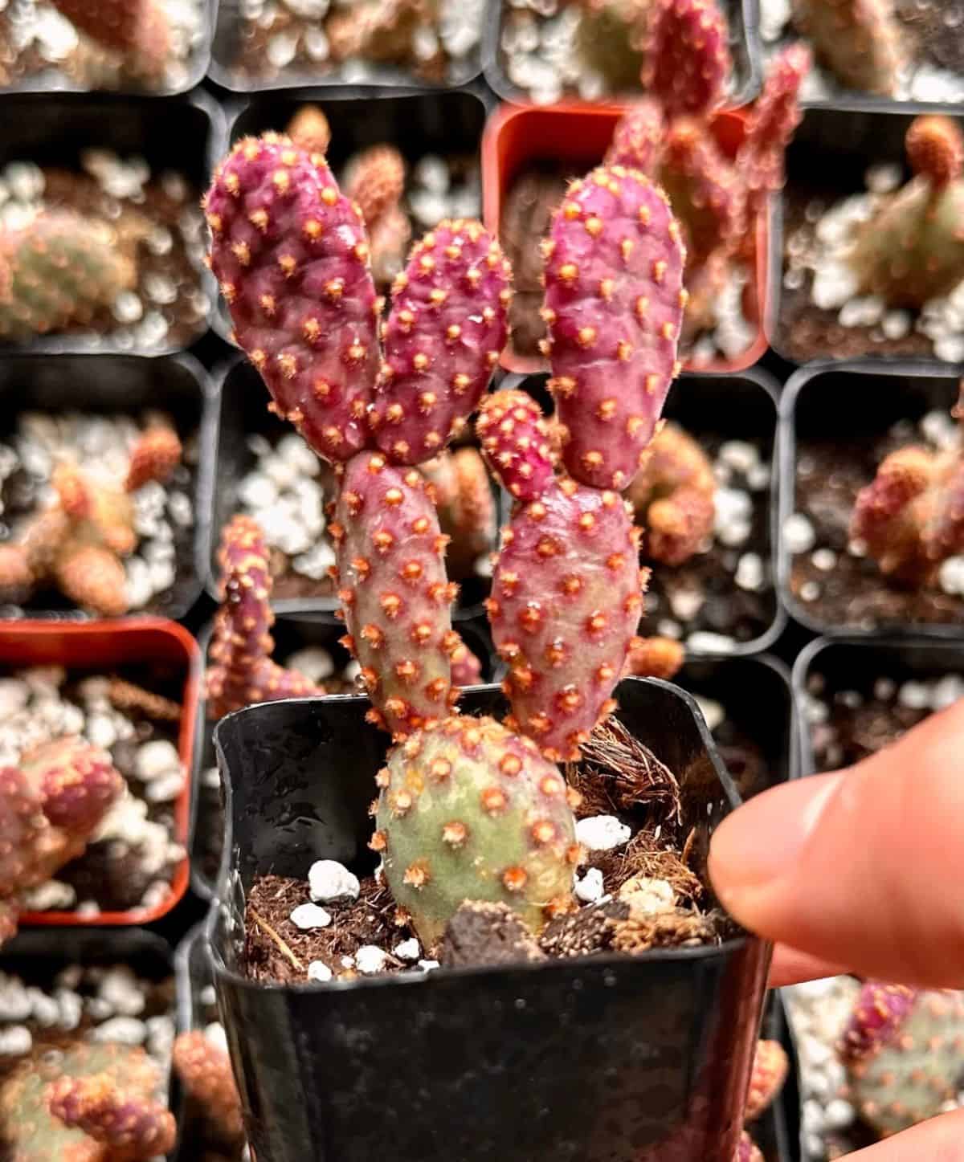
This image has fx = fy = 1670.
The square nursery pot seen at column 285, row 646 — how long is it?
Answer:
2.7 inches
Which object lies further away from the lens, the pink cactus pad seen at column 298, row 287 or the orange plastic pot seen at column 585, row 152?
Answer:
the orange plastic pot
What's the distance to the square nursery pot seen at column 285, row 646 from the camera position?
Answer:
12.6 inches
